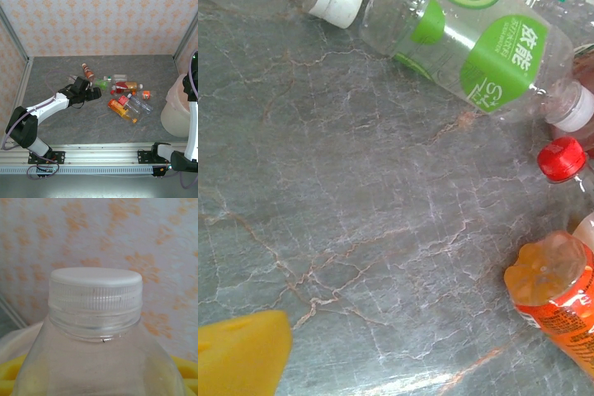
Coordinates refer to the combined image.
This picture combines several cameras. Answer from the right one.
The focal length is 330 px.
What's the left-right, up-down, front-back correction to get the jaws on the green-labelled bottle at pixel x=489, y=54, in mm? right: 21, up: 66 and forward: 121
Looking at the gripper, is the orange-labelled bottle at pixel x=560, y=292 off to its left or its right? right
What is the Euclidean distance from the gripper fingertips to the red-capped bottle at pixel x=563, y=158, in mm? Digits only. 154
